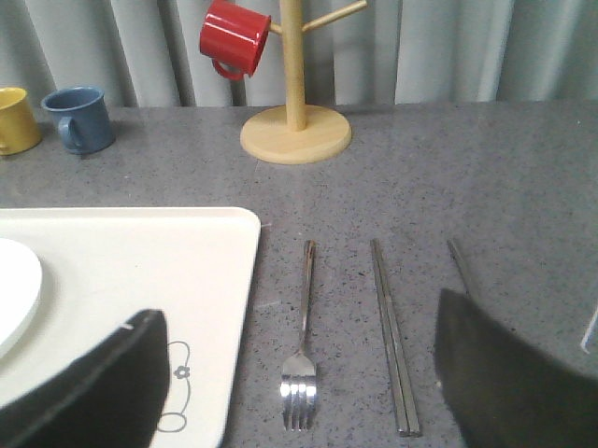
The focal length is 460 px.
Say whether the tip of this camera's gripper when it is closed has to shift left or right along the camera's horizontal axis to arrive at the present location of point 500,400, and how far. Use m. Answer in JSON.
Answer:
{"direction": "right", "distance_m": 0.034}

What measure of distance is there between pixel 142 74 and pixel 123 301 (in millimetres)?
415

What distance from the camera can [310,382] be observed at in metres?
0.329

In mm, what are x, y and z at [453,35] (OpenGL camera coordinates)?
(215, 243, -634)

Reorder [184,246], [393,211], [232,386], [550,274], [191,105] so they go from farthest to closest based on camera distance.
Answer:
[191,105] > [393,211] > [184,246] > [550,274] > [232,386]

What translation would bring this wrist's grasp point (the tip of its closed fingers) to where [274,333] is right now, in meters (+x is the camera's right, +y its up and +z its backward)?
(-0.020, -0.063, -0.248)

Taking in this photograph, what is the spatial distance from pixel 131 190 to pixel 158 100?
0.235m

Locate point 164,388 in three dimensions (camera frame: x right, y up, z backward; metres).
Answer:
(-0.031, -0.042, -0.110)

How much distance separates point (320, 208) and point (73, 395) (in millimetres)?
419

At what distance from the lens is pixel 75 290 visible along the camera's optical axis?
405 mm

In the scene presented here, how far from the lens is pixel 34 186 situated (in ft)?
1.788

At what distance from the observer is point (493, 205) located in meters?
0.478

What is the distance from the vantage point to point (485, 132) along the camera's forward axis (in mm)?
601

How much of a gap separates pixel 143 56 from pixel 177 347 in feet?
1.567

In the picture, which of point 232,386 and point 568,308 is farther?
point 568,308

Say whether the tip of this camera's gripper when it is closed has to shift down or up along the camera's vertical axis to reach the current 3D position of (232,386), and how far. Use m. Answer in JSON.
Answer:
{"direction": "down", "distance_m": 0.088}

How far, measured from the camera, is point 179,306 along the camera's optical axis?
0.388m

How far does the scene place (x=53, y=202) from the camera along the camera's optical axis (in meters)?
0.517

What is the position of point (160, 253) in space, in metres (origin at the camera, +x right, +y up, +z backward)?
(-0.130, -0.038, -0.440)

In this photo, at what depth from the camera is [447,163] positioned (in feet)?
1.793

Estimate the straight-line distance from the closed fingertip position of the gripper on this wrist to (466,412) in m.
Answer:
0.039

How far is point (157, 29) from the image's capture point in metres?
0.663

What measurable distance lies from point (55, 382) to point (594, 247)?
46.3 centimetres

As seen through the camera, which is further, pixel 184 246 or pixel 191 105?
pixel 191 105

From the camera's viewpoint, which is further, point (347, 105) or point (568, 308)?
point (347, 105)

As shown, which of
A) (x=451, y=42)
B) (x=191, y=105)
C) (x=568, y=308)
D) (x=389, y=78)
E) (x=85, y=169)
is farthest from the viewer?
(x=191, y=105)

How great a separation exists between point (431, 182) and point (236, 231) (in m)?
0.224
